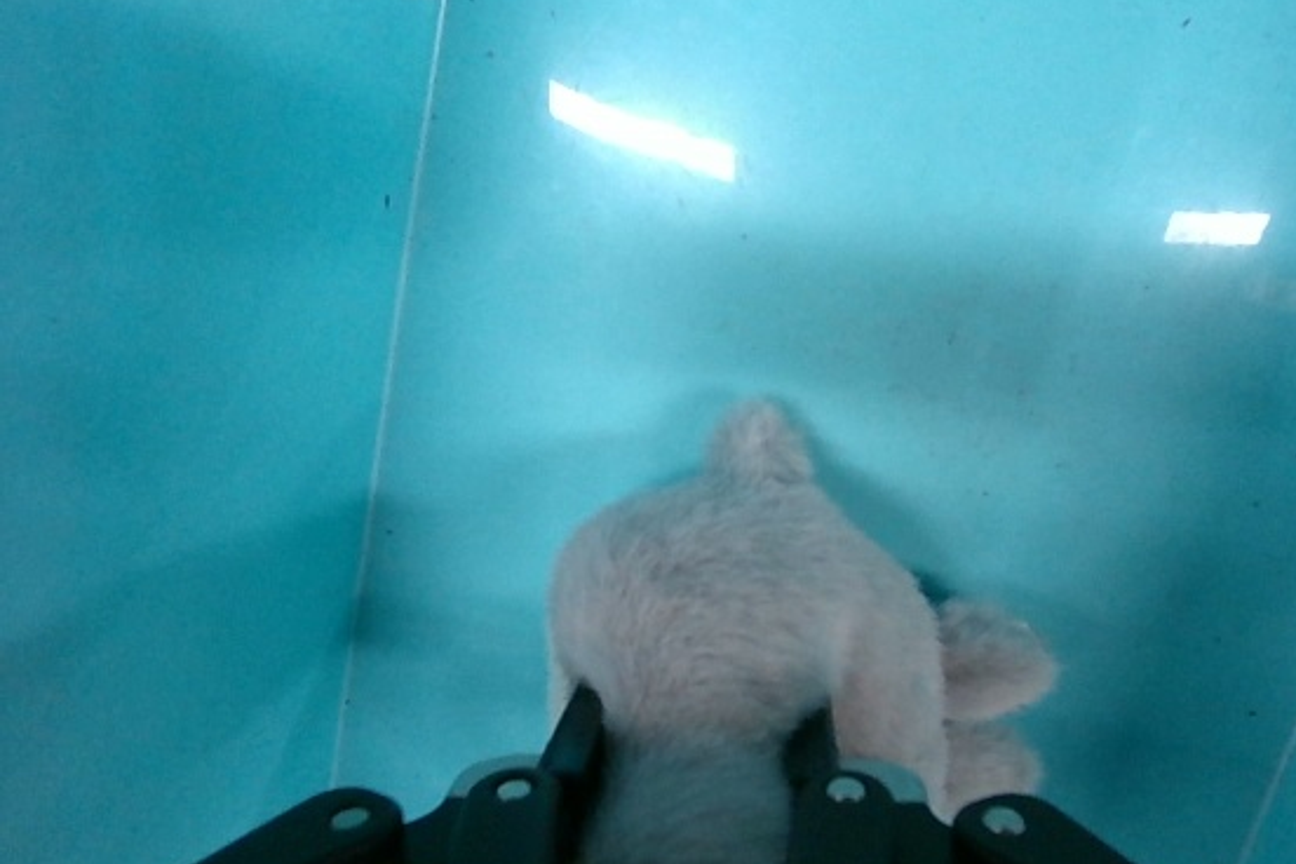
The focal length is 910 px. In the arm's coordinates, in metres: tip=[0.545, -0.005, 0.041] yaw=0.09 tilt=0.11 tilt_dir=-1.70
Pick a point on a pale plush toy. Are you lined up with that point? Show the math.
Pale plush toy: at (752, 649)
Spot straight below the gripper: (717, 647)
Gap right in the image ≈ 0.011 m
Gap up in the image ≈ 0.029 m
Image right, in the arm's axes = (cos(yaw), sin(yaw)) = (cos(0.09), sin(0.09)) = (0.996, 0.090)
Image up, in the arm's axes = (-sin(yaw), cos(yaw)) = (-0.090, 0.996)
Move = gap right × image right + gap up × image up = 0.011 × (0.996, 0.090) + 0.029 × (-0.090, 0.996) = (0.008, 0.030) m
Goal = tip + move = (0.545, -0.005) + (0.008, 0.030) = (0.553, 0.025) m
Length of the move = √(0.008² + 0.030²) = 0.031 m
Lined up (within 0.02 m)? 0.031 ≥ 0.02, so no
